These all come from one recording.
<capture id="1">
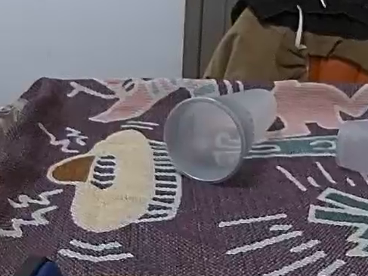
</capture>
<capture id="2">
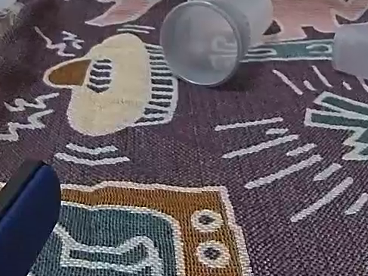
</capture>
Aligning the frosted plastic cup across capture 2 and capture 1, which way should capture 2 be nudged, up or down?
down
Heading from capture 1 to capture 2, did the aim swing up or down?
down
